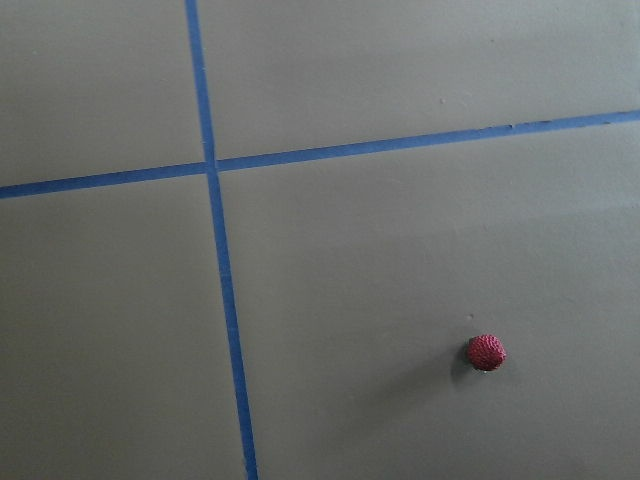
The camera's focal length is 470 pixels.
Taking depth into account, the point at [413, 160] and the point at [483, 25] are 5.4 inches apart.
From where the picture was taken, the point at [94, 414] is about 14.9 inches away.
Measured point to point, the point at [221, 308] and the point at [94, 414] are 5.3 inches apart.
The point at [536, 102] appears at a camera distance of 16.2 inches.
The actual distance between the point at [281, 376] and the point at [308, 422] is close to 1.8 inches.
